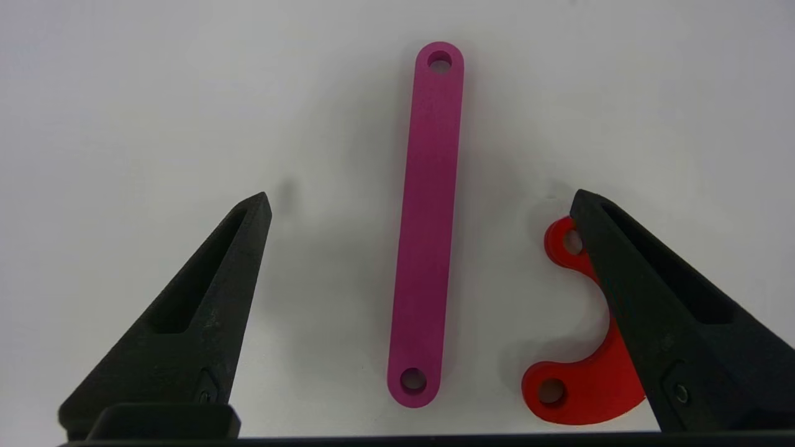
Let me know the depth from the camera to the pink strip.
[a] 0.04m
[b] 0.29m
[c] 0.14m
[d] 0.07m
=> [c] 0.14m
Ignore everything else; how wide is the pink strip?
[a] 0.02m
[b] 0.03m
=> [a] 0.02m
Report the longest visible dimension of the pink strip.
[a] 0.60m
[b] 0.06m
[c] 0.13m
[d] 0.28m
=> [c] 0.13m
